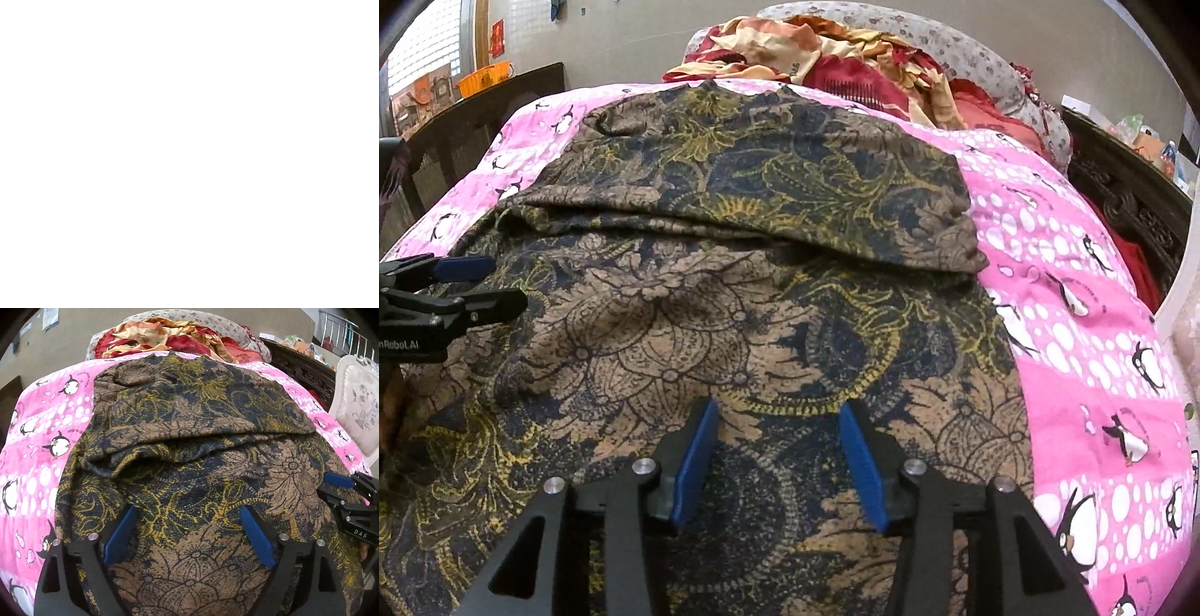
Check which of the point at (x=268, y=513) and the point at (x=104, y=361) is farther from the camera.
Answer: point at (x=104, y=361)
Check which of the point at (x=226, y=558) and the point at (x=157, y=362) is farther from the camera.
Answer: point at (x=157, y=362)
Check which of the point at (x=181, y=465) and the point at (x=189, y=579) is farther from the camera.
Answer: point at (x=181, y=465)
